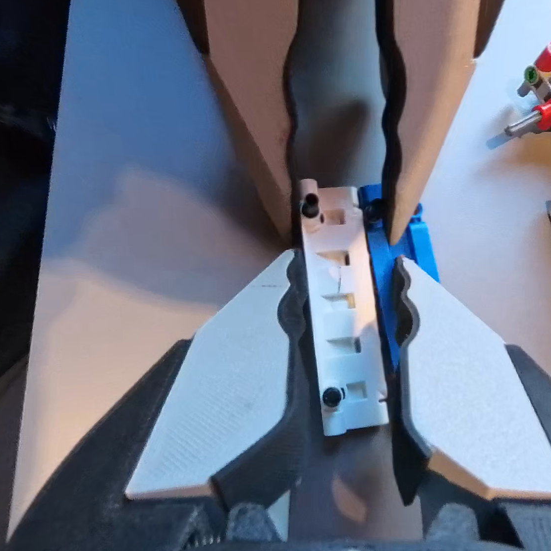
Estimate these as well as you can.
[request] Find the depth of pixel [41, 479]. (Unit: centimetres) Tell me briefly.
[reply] The camera is separated from pixel [41, 479] by 14.3 centimetres.
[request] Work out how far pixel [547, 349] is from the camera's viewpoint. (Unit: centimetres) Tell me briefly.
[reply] From where the picture was taken, pixel [547, 349] is about 13.8 centimetres away.
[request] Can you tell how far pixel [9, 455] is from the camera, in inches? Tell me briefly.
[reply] Measured from the camera, pixel [9, 455] is 7.4 inches away.
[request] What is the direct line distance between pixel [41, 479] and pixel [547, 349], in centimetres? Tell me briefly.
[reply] The distance from pixel [41, 479] to pixel [547, 349] is 18.5 centimetres.
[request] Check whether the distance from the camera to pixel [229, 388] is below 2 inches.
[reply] no
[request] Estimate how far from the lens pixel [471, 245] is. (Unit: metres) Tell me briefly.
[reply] The distance from the camera to pixel [471, 245] is 0.151 metres.
